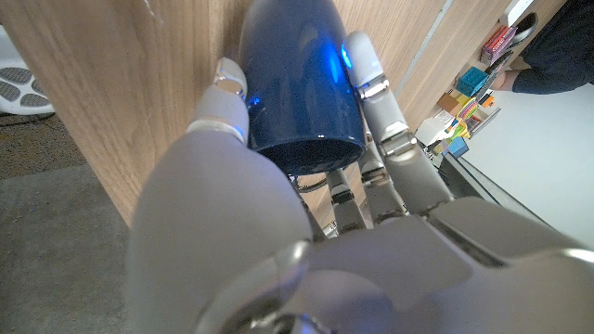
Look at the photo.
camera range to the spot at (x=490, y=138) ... 74 in.
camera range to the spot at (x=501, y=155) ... 73 in.
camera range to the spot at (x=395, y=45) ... 12 in.
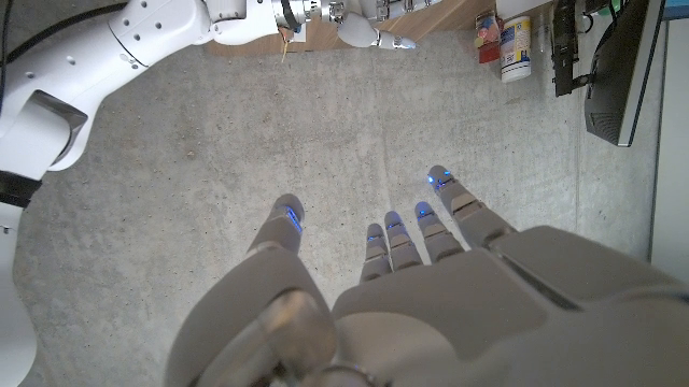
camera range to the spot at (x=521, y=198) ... 50 in.
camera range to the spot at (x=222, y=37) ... 14 in.
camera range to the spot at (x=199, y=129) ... 30 in.
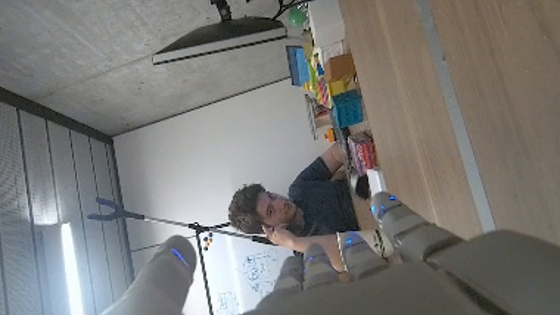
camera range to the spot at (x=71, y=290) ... 61 in.
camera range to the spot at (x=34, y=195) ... 65 in.
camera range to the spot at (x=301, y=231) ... 54 in.
